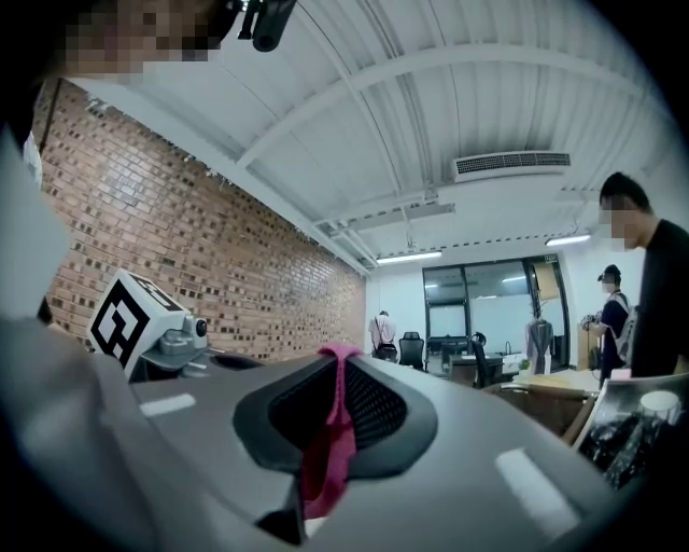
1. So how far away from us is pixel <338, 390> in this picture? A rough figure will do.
9 cm
